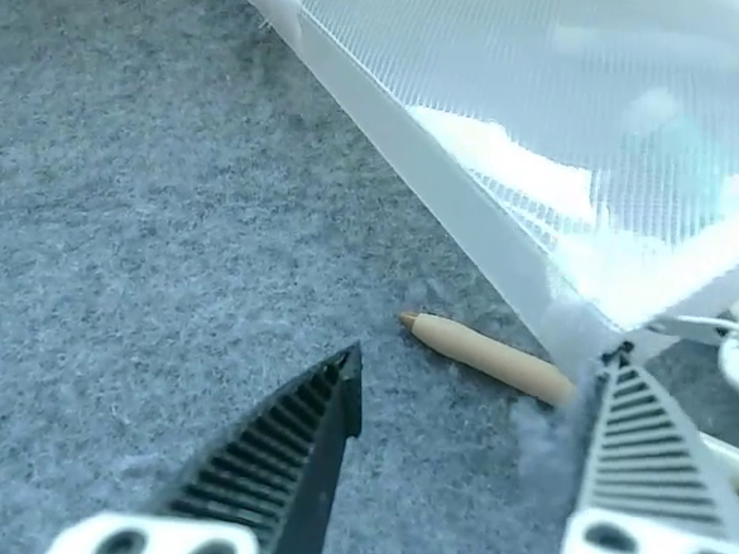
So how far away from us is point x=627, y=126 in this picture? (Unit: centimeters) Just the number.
19.7
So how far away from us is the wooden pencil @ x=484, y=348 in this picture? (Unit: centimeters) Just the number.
17.2
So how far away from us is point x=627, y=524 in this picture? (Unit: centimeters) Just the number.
6.9
